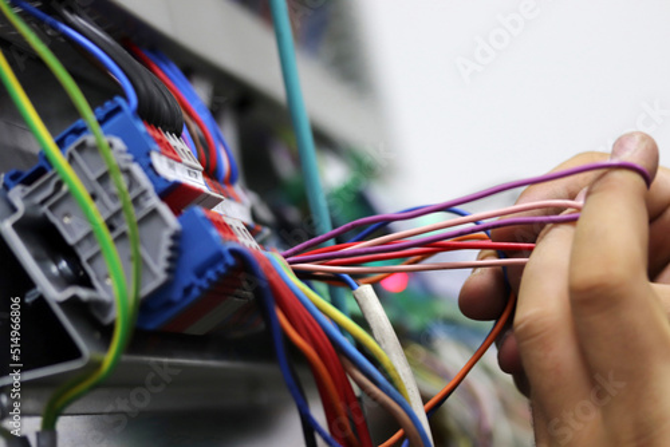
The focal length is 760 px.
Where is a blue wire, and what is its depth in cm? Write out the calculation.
Position in the image: (410, 209)
Edge pixels: (347, 241), (469, 213)
Span in the image = √((469 − 347)² + (241 − 213)²) = 125 px
True span ≈ 4.1 cm
Depth = focal length × true span / span in the image = 760 × 4.1 / 125 = 24.9 cm
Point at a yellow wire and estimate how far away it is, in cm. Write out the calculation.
Position in the image: (353, 331)
Edge pixels: (278, 257), (408, 395)
Span in the image = √((408 − 278)² + (395 − 257)²) = 190 px
True span ≈ 4.9 cm
Depth = focal length × true span / span in the image = 760 × 4.9 / 190 = 19.6 cm
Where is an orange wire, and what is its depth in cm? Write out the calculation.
Position in the image: (409, 261)
Edge pixels: (322, 281), (487, 236)
Span in the image = √((487 − 322)² + (281 − 236)²) = 171 px
True span ≈ 5.6 cm
Depth = focal length × true span / span in the image = 760 × 5.6 / 171 = 24.9 cm
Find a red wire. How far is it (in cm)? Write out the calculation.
Position in the image: (433, 245)
Edge pixels: (294, 256), (532, 245)
Span in the image = √((532 − 294)² + (256 − 245)²) = 238 px
True span ≈ 7.2 cm
Depth = focal length × true span / span in the image = 760 × 7.2 / 238 = 23.0 cm
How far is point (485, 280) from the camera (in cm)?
24.6
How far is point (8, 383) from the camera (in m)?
0.197
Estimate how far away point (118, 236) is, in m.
0.192
